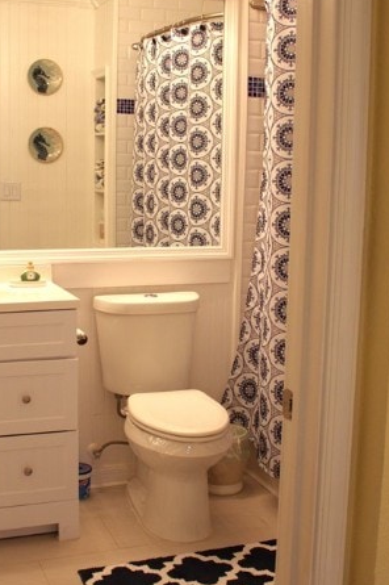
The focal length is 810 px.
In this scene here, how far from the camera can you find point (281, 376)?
315 cm

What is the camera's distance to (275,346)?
10.4ft

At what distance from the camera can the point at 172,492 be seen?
115 inches

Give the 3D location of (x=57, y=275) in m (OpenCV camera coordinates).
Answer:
(-0.55, -0.07, 3.23)

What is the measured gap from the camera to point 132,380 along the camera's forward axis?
10.6 ft

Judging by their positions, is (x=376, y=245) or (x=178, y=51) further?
(x=178, y=51)

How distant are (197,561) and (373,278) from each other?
163 centimetres

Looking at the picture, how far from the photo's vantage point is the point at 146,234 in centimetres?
345

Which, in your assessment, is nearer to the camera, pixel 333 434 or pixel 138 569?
pixel 333 434

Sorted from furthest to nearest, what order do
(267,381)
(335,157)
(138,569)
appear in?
(267,381), (138,569), (335,157)

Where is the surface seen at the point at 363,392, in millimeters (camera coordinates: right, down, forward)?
(314, 186, 1529)

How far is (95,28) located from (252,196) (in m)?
0.96

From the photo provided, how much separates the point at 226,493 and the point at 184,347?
633mm

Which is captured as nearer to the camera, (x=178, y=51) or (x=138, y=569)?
(x=138, y=569)

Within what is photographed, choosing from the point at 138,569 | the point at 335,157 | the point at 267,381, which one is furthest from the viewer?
the point at 267,381

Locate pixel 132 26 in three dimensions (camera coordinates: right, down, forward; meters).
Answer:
(-0.26, -1.09, 3.32)

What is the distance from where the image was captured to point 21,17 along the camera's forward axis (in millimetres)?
3129

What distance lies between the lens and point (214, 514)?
3185 millimetres

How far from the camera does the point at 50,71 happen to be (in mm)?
3208

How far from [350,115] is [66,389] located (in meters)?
1.74

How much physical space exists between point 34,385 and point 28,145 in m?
0.99

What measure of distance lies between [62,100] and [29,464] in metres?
1.43

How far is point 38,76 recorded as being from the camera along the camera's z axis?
320 centimetres
